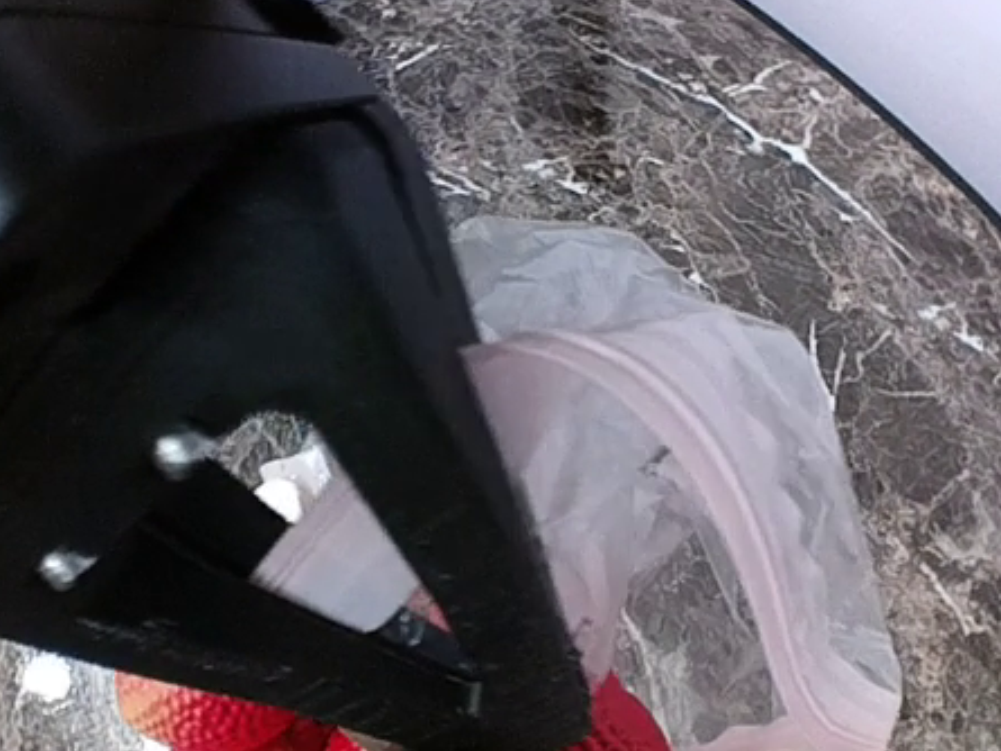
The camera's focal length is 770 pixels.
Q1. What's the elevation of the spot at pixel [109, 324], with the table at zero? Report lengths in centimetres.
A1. 29.6

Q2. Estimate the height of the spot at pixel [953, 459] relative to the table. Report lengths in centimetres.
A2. 0.0

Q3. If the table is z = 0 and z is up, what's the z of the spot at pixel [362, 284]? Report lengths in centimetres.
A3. 29.4

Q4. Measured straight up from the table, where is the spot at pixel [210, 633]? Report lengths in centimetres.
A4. 25.8

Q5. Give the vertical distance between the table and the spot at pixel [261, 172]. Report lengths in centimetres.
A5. 30.3

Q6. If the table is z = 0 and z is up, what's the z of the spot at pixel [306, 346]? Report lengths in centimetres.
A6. 29.1

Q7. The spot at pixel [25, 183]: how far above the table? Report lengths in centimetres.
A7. 31.7

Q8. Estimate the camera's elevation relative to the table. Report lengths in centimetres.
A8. 33.6

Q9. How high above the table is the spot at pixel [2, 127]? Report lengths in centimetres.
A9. 31.9

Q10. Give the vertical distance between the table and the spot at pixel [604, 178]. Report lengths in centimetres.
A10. 0.0

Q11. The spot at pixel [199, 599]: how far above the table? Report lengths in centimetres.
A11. 25.8

